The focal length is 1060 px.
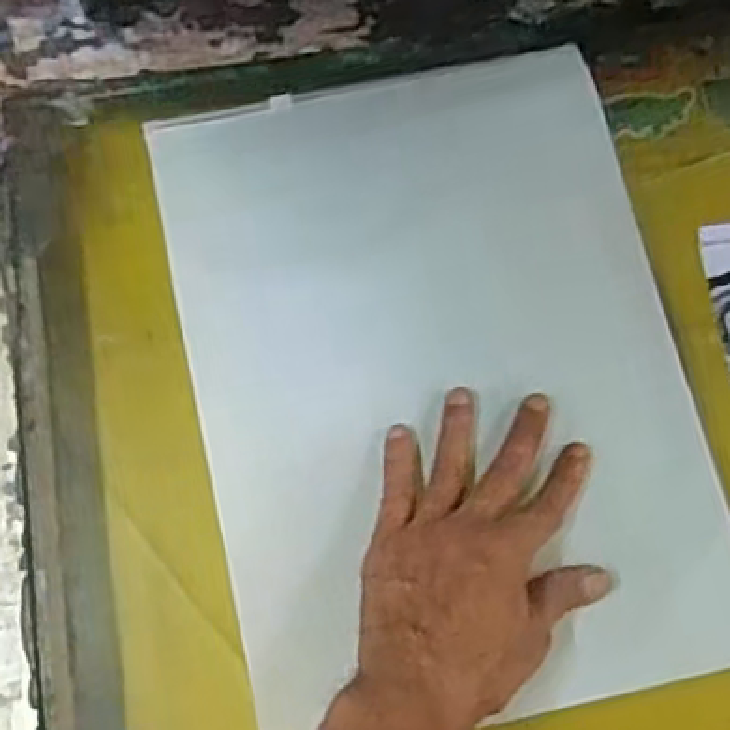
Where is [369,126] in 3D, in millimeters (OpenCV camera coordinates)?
(3, -129, 581)

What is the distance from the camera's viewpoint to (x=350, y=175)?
0.573m

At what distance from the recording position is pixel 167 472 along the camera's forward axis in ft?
1.921

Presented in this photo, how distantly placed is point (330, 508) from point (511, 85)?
256 millimetres

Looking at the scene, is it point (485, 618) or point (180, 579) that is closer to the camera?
point (485, 618)

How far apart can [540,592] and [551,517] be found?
0.124 feet

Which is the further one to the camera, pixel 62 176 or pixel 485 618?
pixel 62 176

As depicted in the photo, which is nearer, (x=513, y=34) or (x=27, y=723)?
(x=27, y=723)

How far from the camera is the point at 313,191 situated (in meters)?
0.570

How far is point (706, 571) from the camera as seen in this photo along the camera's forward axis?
0.522 metres

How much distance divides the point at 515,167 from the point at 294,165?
0.119m

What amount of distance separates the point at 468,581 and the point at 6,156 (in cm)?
34.4

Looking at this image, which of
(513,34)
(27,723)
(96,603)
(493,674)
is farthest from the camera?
(513,34)

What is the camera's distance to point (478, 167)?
577 mm

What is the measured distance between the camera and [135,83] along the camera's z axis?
23.68 inches

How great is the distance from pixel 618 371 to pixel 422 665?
196 millimetres

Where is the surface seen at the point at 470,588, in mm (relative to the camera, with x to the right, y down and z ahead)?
(47, 99, 464)

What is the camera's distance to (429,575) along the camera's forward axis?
47.6cm

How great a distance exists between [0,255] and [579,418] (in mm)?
319

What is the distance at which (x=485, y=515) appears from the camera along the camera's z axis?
49.9 centimetres

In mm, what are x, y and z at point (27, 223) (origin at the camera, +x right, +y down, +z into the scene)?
(-183, -76, 578)

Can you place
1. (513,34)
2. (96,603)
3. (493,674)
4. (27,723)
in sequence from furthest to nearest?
1. (513,34)
2. (96,603)
3. (27,723)
4. (493,674)

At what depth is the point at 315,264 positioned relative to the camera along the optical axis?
0.565m
